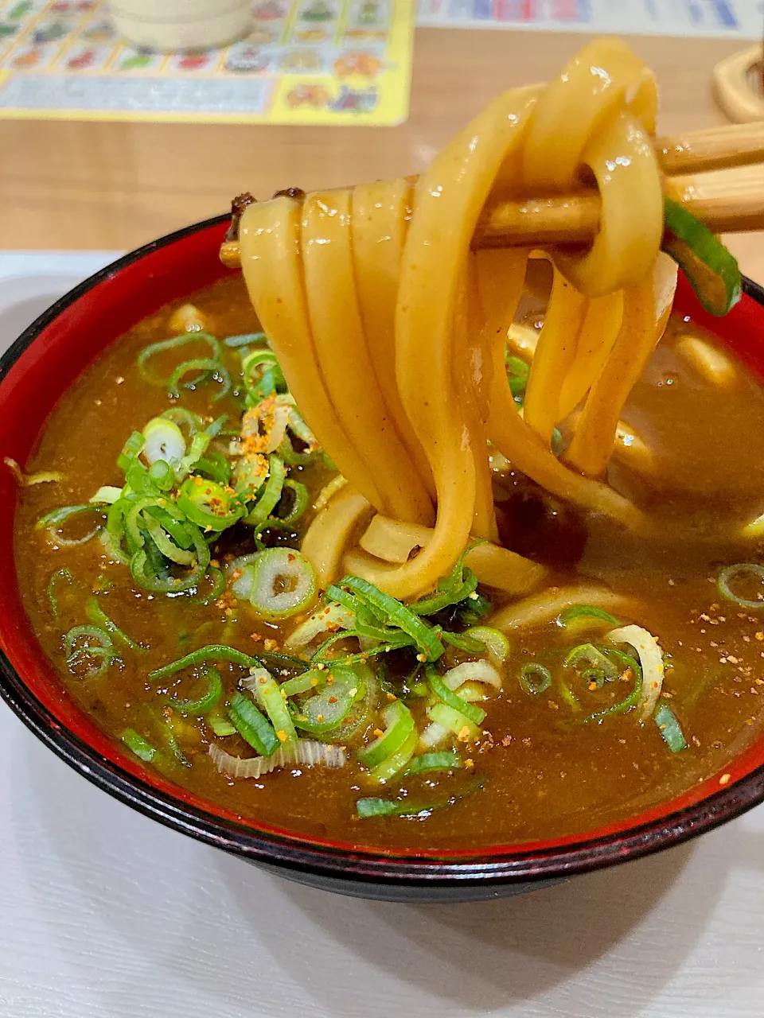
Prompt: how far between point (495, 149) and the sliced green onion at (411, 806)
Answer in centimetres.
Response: 14 cm

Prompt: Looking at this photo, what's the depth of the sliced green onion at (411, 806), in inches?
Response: 11 in

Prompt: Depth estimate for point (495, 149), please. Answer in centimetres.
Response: 25 cm

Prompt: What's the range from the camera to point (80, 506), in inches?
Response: 13 in

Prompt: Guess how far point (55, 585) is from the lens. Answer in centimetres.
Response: 31 cm

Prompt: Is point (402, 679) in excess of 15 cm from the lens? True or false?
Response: true

